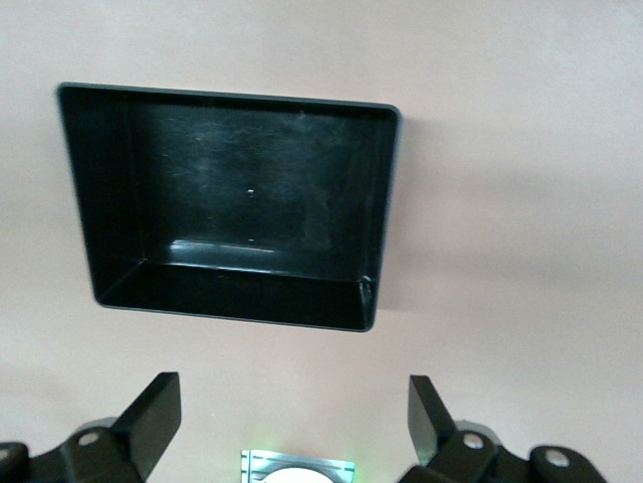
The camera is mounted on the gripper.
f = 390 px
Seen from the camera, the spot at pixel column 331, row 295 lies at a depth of 47.8 cm.
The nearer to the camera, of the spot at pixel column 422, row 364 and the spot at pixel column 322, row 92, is the spot at pixel column 322, row 92.
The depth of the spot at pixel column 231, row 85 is 44.1 cm.
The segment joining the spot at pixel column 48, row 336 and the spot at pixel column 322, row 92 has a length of 54.1 cm.
